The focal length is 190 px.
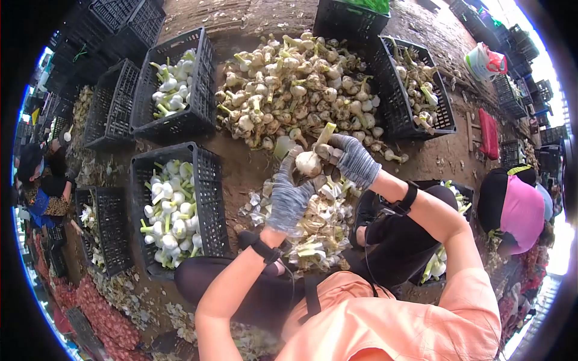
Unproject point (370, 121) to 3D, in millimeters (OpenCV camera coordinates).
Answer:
(308, -255, 688)

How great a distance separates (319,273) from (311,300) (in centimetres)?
30.8

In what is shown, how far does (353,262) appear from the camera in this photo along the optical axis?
51.8 cm

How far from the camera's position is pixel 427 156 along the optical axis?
81.0cm

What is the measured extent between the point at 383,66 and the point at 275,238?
0.798 metres

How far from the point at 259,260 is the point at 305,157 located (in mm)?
196

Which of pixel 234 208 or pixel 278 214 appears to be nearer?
pixel 278 214

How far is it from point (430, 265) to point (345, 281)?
417 mm

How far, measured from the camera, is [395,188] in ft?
0.917

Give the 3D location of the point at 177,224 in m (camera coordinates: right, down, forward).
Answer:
(-0.376, 0.130, 0.492)

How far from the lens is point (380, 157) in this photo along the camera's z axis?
30.21 inches

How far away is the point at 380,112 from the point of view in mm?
755

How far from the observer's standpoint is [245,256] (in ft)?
0.927

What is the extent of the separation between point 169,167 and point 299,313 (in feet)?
2.097

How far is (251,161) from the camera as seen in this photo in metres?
0.724

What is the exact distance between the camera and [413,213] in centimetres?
28.5

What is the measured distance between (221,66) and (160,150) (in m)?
0.532

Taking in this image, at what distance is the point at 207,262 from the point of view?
31.8 centimetres

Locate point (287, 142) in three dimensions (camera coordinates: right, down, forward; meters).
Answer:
(-0.030, -0.151, 0.664)
